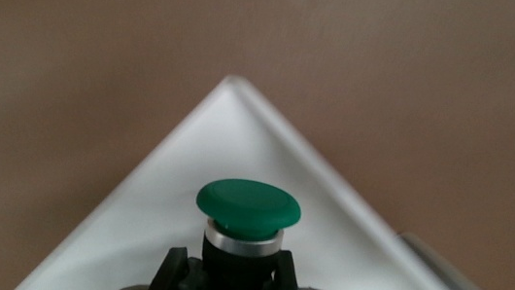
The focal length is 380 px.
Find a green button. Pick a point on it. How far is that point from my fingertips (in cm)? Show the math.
Where the fingertips would meet: pixel (232, 272), depth ≈ 16.4 cm
Green button: pixel (249, 209), depth ≈ 13.4 cm
Ahead = object depth - fingertip depth = 13.4 - 16.4 = -3.0 cm
Right of the fingertips ≈ 0.8 cm
Down from the fingertips ≈ -3.3 cm
Distance = sqrt(ahead^2 + right^2 + down^2) = sqrt((-3.0)^2 + 0.8^2 + (-3.3)^2) = 4.5 cm
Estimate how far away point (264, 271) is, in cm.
13.3
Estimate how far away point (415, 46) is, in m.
0.29
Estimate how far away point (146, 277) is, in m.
0.23
